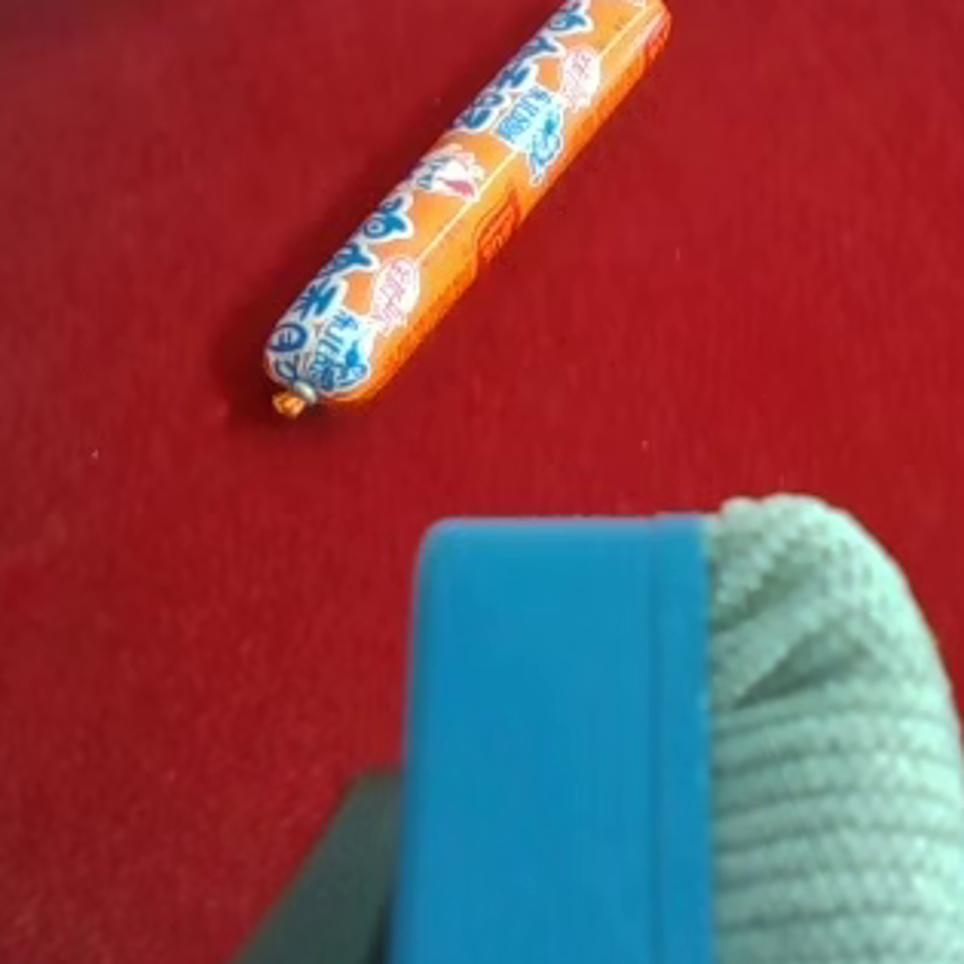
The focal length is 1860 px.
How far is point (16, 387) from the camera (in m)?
0.406
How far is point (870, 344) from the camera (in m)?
0.524
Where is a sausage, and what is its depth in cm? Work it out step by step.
Position in the image: (475, 194)
Edge pixels: (419, 161), (507, 236)
Size in the image = sqrt((507 - 419)^2 + (236 - 161)^2) = 116 px
Actual size: about 2.9 cm
Distance from the camera = focal length * actual size / size in the image = 1860 * 2.9 / 116 = 46.5 cm
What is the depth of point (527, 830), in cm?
8.4
